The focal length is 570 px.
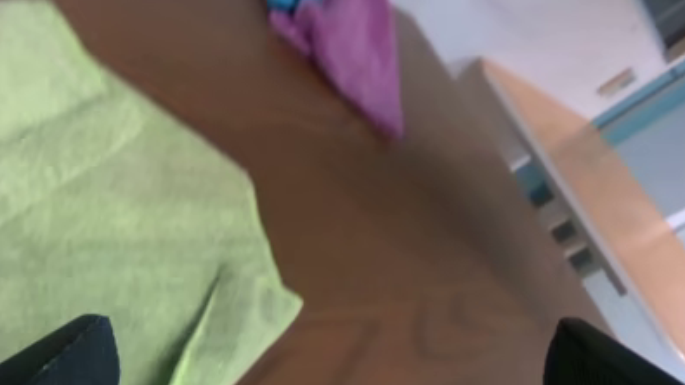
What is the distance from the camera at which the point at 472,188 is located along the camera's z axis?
0.791m

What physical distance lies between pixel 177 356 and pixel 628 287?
3.675ft

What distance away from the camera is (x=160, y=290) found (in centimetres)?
30.6

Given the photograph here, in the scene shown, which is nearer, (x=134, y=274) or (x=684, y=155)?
(x=134, y=274)

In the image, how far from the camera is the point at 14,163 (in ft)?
0.875

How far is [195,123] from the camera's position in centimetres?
40.5

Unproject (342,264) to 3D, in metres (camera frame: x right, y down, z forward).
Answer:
(-0.001, 0.056, 0.450)

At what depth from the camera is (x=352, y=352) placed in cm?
40.2

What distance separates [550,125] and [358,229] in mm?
1119

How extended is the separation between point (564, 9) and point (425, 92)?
2.089ft

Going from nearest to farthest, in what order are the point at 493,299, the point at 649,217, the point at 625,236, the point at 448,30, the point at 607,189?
the point at 493,299 → the point at 448,30 → the point at 625,236 → the point at 607,189 → the point at 649,217

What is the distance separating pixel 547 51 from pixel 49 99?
1.367m

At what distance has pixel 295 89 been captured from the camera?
0.552m

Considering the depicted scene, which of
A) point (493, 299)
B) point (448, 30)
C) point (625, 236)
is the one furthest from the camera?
point (625, 236)

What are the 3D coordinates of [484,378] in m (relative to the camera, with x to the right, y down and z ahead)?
(0.127, 0.166, 0.523)

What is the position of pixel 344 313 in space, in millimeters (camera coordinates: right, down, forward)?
(1, 87, 419)

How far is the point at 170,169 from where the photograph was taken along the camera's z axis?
35.2 cm

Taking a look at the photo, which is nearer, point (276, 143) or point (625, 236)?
point (276, 143)

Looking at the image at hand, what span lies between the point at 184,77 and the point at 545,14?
1092mm

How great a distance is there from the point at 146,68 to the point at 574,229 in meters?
1.048

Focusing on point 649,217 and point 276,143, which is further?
point 649,217

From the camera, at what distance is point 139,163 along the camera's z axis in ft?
1.099

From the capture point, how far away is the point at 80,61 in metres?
0.316
